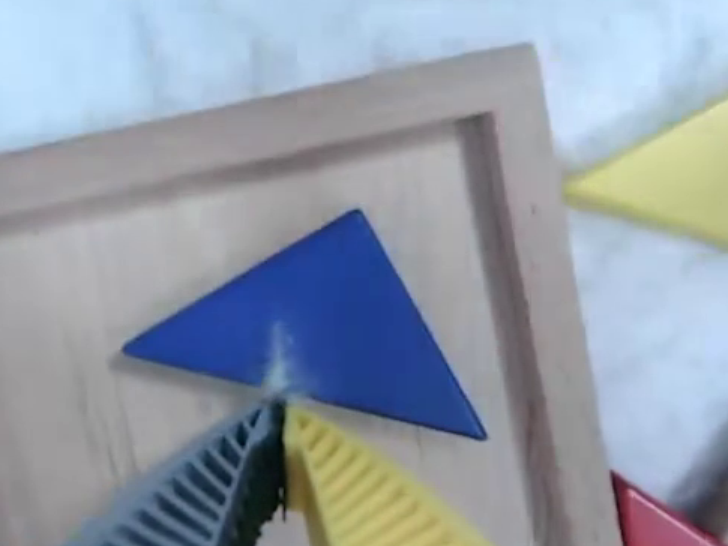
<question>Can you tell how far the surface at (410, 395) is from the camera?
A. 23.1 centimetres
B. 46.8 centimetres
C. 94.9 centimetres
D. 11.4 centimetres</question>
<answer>D</answer>
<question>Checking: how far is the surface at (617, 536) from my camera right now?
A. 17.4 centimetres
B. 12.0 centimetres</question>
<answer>B</answer>
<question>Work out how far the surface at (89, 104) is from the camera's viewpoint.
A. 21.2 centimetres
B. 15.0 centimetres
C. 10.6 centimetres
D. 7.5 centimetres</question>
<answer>C</answer>
